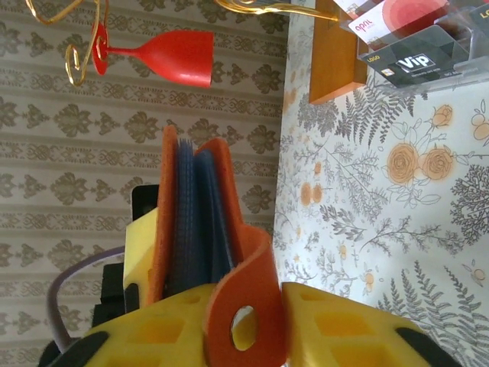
(1) If this photo were flipped left-to-right, would the black card near (x=416, y=63) appear to the left or right of the grey-blue pockets near (x=195, y=222)?
A: right B: left
Solution: B
(2) Placing cropped thumbnails of the grey-blue pockets near (x=195, y=222) and the black card near (x=416, y=63) side by side in their original left-to-right order, which would be at the right end, the black card near (x=416, y=63) or the grey-blue pockets near (x=195, y=222)?
A: the black card B: the grey-blue pockets
Solution: A
